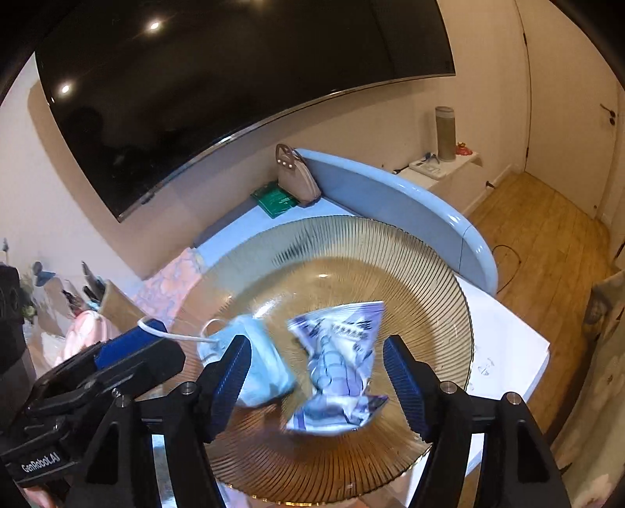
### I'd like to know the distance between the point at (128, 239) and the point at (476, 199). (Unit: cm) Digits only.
170.2

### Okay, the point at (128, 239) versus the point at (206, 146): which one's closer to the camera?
point at (206, 146)

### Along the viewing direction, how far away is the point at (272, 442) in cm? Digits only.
17.8

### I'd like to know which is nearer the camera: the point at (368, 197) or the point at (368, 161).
point at (368, 197)

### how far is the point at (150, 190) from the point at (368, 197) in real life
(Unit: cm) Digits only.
33.3

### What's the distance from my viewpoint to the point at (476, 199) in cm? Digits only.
122.8

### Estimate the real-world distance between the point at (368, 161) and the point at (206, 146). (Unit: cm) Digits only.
48.6

